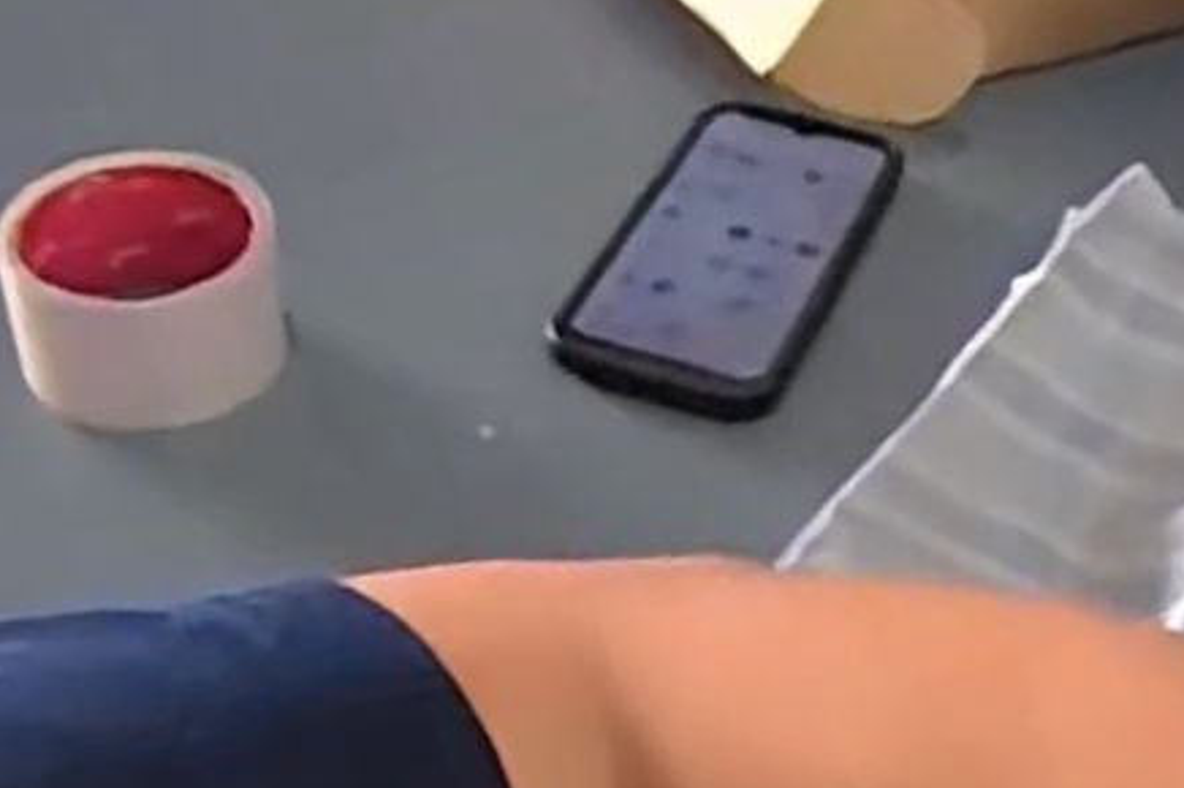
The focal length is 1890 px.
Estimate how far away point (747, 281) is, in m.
0.66
